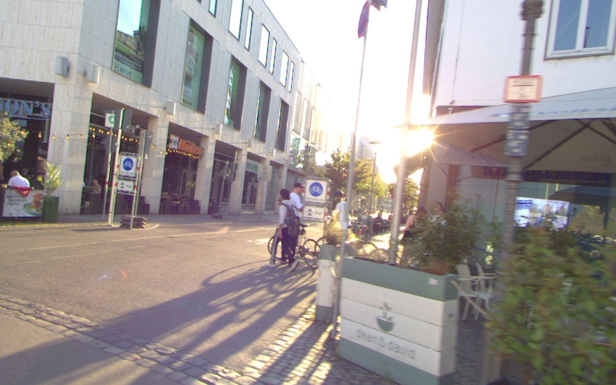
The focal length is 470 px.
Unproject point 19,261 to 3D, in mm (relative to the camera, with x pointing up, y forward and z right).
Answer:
(-1056, 7084, -4591)

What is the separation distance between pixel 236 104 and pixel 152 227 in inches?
631

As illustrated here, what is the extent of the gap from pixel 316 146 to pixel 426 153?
5493cm

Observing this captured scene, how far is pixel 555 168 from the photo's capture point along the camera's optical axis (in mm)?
8671

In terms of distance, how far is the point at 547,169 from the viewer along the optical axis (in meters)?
8.77

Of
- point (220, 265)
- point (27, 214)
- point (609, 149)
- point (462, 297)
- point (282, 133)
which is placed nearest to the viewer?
point (462, 297)

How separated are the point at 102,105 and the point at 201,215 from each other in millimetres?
8666

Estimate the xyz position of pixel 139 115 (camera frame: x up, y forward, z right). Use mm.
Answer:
(3290, 20459, -7534)

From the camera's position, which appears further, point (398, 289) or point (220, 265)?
point (220, 265)

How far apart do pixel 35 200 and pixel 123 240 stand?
3.19m

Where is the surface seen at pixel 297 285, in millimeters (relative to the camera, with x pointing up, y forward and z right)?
(-1641, 8445, -202)

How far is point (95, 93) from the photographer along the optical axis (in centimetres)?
1605

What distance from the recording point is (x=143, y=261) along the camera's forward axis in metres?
8.54

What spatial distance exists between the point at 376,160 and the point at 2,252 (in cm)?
1639

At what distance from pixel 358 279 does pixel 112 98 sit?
15.2 metres

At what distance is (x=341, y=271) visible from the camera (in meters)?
5.33

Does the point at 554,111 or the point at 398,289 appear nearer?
the point at 398,289

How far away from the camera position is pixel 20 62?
15.2 meters

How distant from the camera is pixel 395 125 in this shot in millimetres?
5934

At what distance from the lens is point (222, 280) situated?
791 centimetres

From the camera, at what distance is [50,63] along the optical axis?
15.2 meters

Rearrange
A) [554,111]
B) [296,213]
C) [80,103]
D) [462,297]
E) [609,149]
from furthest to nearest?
[80,103], [296,213], [609,149], [554,111], [462,297]

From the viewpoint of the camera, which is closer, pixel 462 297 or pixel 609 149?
pixel 462 297
